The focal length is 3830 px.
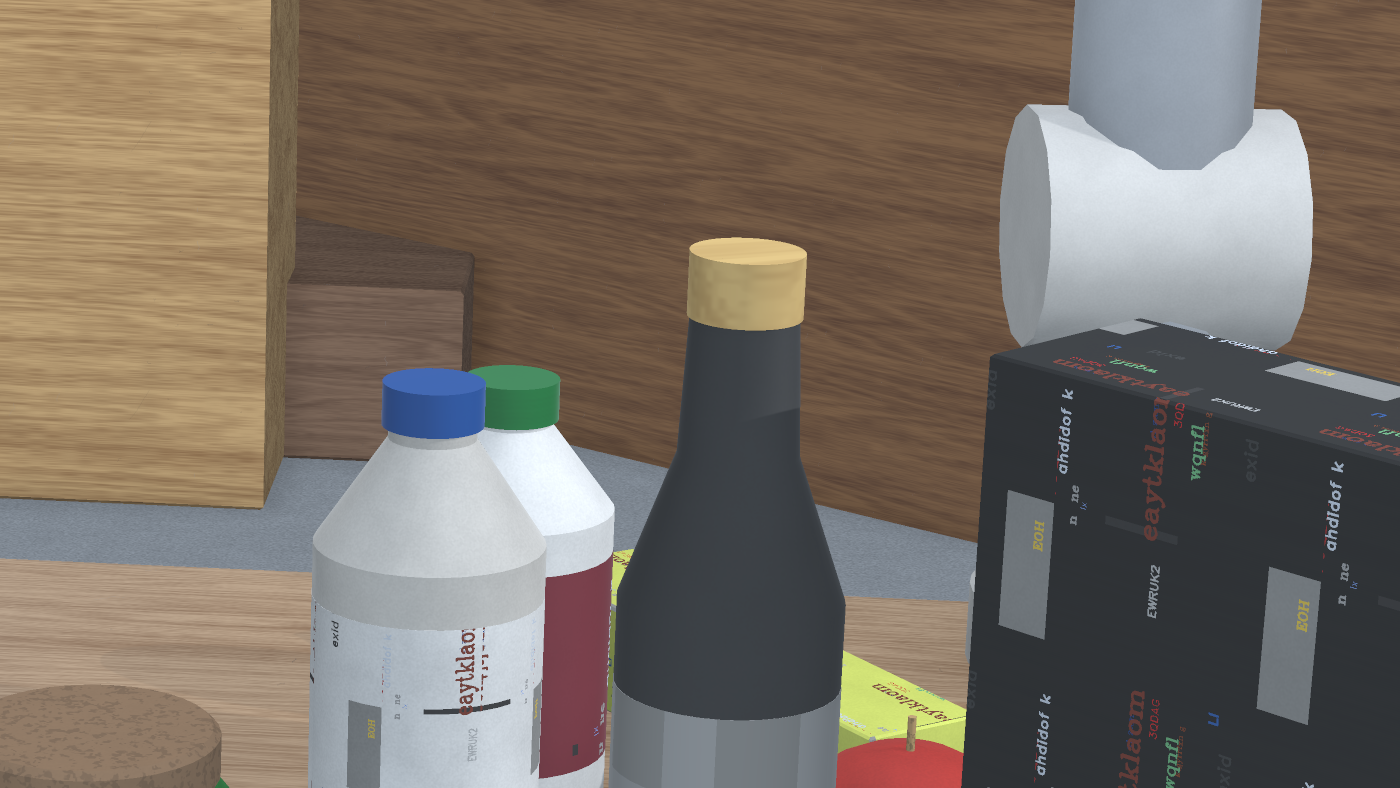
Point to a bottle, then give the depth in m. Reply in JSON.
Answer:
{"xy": [732, 557], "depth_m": 0.973}

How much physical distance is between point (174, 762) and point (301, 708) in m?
0.323

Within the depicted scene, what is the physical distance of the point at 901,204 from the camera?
4.165m

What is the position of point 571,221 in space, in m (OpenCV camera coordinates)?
(-0.149, -0.200, 4.430)

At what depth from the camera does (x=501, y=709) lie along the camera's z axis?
1111 millimetres

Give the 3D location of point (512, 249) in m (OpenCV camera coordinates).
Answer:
(-0.220, -0.169, 4.488)

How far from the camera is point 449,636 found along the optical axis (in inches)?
43.16

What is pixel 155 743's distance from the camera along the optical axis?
0.992 m

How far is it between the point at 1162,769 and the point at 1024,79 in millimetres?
3148

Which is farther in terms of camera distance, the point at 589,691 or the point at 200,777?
the point at 589,691

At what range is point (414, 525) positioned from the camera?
109.6cm

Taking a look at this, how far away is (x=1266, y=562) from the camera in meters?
0.904

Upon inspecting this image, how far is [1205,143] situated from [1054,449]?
0.377 meters

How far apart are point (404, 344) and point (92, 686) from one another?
3327 millimetres

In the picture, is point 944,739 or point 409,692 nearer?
point 409,692

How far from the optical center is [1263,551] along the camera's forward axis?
2.965 feet

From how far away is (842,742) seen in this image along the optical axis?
120.4cm

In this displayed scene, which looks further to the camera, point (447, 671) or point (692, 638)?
point (447, 671)
